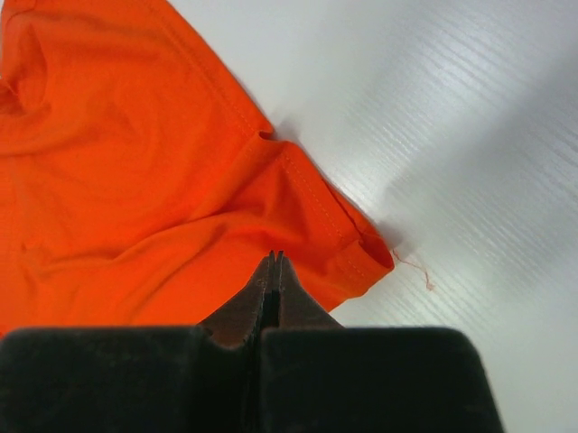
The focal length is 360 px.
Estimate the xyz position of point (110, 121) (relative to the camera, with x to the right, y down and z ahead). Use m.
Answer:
(-0.155, -0.083, 0.301)

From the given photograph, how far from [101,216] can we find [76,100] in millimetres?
106

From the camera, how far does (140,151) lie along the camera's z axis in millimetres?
294

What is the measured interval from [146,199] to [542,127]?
28.1cm

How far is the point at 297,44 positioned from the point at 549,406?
10.04 inches

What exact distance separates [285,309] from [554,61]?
0.170 m

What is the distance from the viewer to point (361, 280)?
214 mm

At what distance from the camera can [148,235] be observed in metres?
0.312

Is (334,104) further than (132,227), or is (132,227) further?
(132,227)

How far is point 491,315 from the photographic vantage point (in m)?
0.199

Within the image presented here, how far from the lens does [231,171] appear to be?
24.2 centimetres

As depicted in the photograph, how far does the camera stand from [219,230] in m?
0.267

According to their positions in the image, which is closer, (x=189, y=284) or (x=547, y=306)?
(x=547, y=306)

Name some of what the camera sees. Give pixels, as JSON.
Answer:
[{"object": "loose thread", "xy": [417, 271]}]

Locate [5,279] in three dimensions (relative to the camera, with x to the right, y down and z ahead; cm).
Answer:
(-37.7, 8.0, 46.2)

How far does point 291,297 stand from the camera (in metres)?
0.100

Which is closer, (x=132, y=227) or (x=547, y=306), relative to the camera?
(x=547, y=306)

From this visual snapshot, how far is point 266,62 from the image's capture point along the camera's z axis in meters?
0.226
